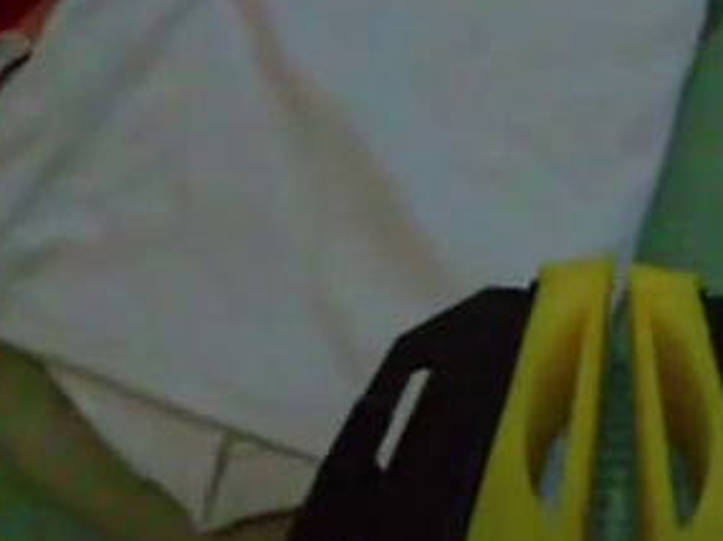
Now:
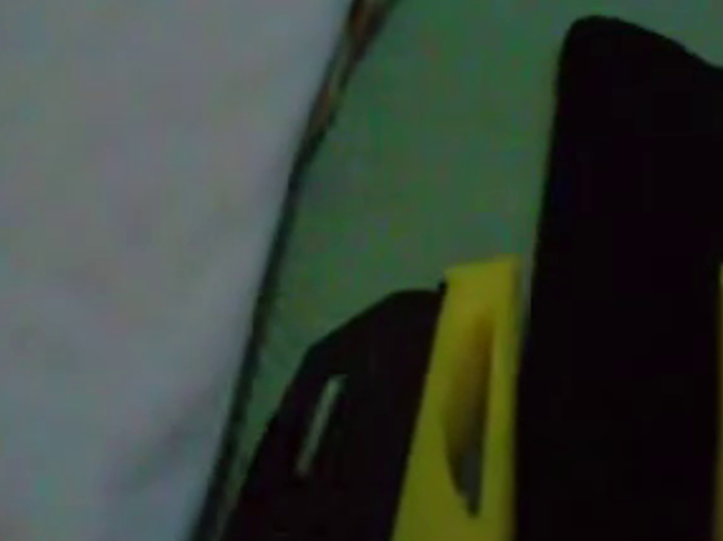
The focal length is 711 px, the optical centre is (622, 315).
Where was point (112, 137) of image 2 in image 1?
[547, 60]
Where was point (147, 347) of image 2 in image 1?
[579, 205]
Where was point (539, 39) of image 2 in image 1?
out of view
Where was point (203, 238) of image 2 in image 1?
[618, 140]
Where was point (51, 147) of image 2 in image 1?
[500, 60]
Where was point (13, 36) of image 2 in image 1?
out of view
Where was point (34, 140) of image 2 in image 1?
[485, 52]
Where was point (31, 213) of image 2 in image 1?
[488, 101]
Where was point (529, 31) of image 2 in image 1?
out of view
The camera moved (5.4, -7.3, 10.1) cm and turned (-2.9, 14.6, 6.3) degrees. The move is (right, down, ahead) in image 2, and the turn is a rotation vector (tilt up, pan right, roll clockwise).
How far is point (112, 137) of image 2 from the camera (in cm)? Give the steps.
Match in image 1: (547, 60)
Lens distortion: too large to triangulate
Depth by eye ~ 22.9 cm
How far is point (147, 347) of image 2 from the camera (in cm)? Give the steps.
Match in image 1: (579, 205)
Lens distortion: too large to triangulate
Depth by eye ~ 21.5 cm
